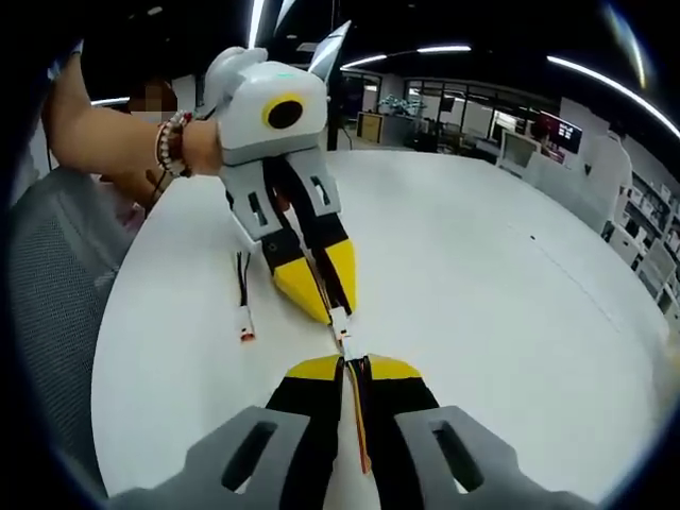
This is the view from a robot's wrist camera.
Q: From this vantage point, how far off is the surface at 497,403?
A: 10.4 centimeters
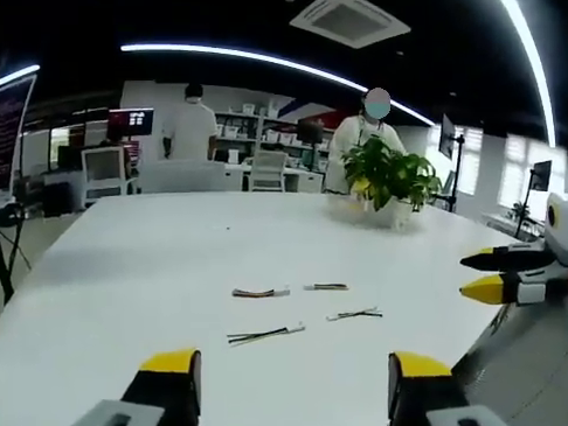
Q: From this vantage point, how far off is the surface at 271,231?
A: 69.3 centimeters
